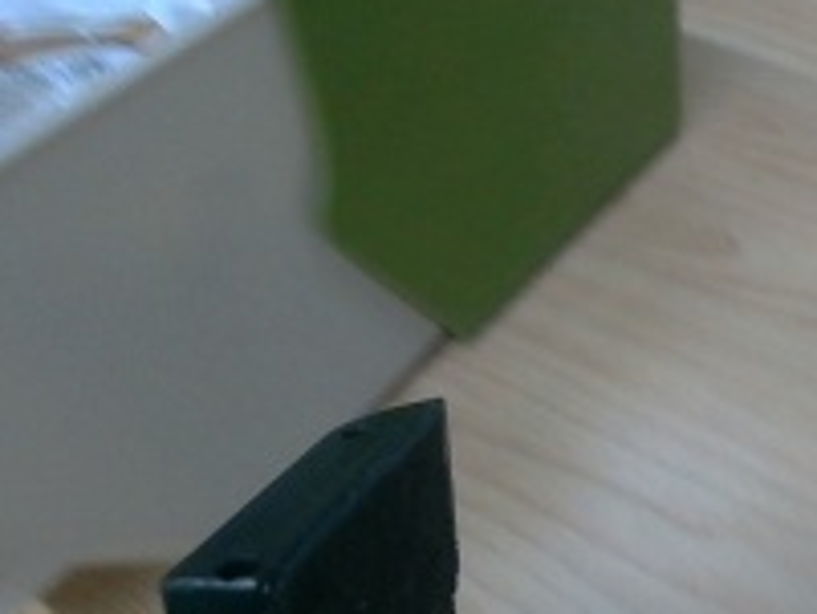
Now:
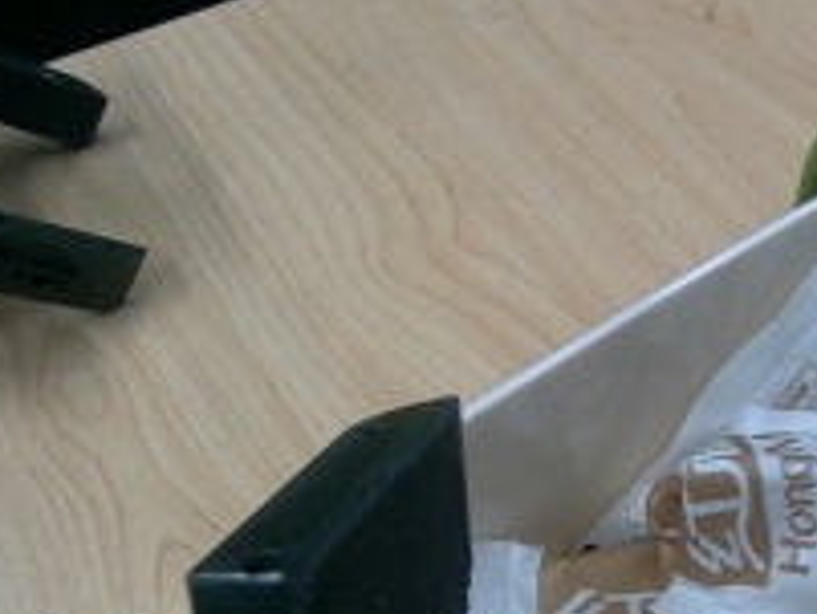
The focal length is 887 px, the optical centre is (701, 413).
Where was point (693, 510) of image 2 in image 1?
out of view
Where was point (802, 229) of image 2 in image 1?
out of view
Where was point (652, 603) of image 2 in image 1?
out of view
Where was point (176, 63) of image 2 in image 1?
out of view
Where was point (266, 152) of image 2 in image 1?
out of view
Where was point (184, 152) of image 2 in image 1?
out of view
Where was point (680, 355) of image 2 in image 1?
out of view
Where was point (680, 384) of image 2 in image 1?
out of view
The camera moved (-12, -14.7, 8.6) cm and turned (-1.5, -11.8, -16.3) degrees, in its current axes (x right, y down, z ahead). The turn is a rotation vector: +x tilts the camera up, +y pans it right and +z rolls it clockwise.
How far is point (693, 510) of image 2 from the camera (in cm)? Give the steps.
In image 1: out of view, so can't triangulate
Estimated depth ≈ 13.0 cm
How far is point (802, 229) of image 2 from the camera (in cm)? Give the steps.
In image 1: out of view, so can't triangulate
Estimated depth ≈ 13.9 cm
